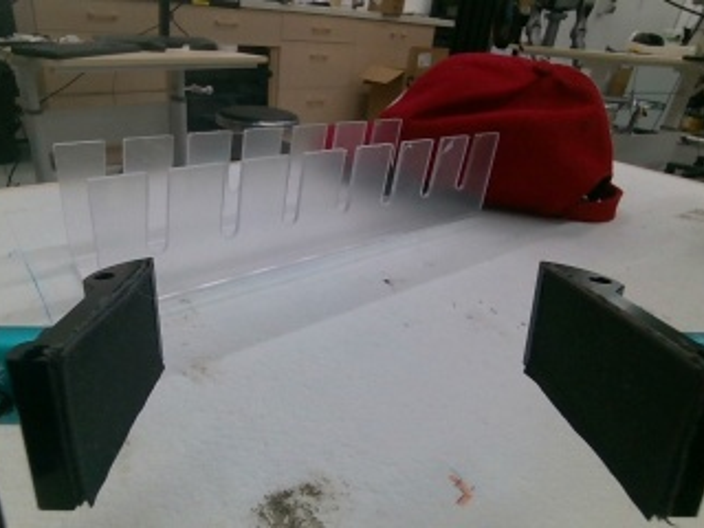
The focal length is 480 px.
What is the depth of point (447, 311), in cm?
24.9
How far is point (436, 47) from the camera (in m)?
3.108
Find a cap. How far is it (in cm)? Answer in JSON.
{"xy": [511, 133], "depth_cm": 35.4}
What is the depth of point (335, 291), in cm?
26.0
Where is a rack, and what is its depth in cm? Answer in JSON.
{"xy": [271, 192], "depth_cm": 25.2}
